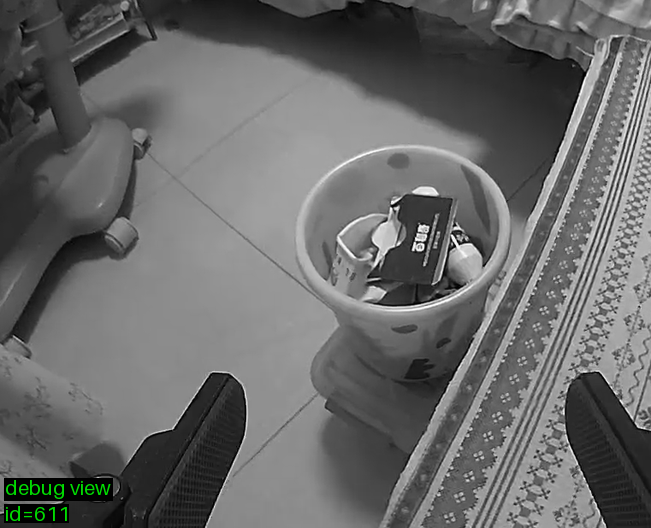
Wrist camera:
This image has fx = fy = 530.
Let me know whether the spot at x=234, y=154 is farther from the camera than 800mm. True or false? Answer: True.
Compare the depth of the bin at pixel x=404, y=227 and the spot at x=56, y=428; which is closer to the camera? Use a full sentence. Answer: Out of the bin at pixel x=404, y=227 and the spot at x=56, y=428, closest to the camera is the bin at pixel x=404, y=227.
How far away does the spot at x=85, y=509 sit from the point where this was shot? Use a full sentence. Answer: The camera sees the spot at x=85, y=509 at a depth of 78mm.
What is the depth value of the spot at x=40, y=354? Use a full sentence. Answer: The camera sees the spot at x=40, y=354 at a depth of 885mm.
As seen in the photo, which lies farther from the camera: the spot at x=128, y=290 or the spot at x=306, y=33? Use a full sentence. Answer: Of the pair the spot at x=128, y=290 and the spot at x=306, y=33, the one farther out is the spot at x=306, y=33.
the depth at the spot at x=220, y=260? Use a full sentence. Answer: Along the camera's viewing axis, the spot at x=220, y=260 is 914mm out.
